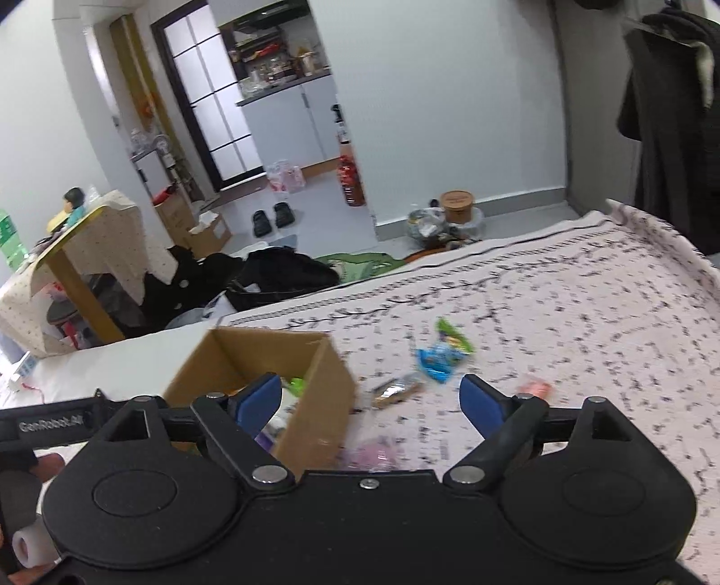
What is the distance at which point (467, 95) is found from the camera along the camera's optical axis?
1105 millimetres

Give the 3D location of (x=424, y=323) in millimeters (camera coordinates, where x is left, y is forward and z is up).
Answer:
(-67, 406, -32)

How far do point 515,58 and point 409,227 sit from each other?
850mm

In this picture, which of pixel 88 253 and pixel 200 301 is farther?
pixel 200 301

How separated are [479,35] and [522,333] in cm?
121.7

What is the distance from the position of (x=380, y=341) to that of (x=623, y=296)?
309 mm

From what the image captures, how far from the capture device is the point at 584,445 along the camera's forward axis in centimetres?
5.8

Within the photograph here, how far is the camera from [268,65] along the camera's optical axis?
6.966 feet

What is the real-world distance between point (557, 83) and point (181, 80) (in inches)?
118.74

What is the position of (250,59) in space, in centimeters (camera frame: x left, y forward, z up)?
(99.5, 217.2, 199.3)

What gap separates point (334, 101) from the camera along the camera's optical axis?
212.0 centimetres

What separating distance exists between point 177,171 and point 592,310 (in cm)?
326.5

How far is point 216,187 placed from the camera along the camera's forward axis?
9.712 ft

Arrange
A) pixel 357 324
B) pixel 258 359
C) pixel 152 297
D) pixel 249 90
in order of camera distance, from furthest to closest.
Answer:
pixel 249 90 → pixel 152 297 → pixel 357 324 → pixel 258 359

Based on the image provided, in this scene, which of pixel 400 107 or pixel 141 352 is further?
pixel 400 107

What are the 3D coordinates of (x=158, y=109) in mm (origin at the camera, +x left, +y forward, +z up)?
(1984, 2333, 1765)

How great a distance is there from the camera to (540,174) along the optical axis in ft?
4.278

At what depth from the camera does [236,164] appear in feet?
9.401

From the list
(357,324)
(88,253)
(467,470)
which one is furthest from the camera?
(88,253)

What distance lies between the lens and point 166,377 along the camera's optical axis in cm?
45.7

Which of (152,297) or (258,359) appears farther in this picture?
(152,297)

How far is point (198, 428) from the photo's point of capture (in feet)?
0.248

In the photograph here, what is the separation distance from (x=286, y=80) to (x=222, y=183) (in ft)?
4.349
